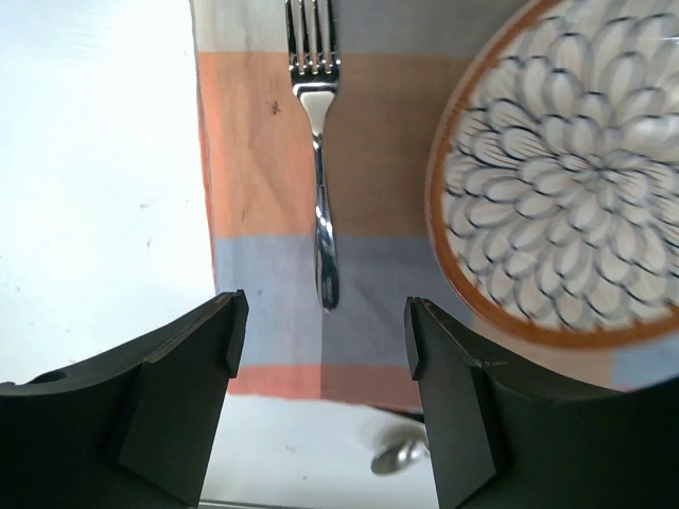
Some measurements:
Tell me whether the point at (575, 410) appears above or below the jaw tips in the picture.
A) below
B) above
A
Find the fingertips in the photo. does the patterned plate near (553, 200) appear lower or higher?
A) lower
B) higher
B
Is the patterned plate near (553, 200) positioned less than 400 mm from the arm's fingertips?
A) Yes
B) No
A
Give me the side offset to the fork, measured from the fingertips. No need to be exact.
Left: 8 mm.
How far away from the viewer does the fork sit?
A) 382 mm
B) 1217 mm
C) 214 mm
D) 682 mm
C
